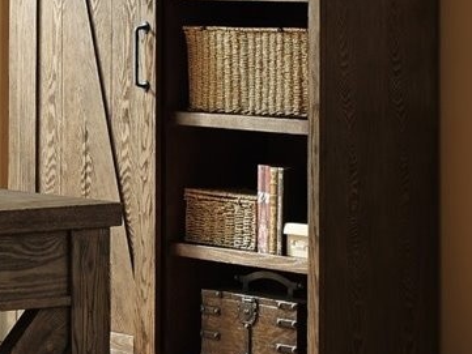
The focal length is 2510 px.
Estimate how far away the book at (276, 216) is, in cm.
761.6
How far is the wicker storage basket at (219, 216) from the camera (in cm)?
784.4
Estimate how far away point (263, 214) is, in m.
7.663
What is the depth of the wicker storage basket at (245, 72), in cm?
767.5
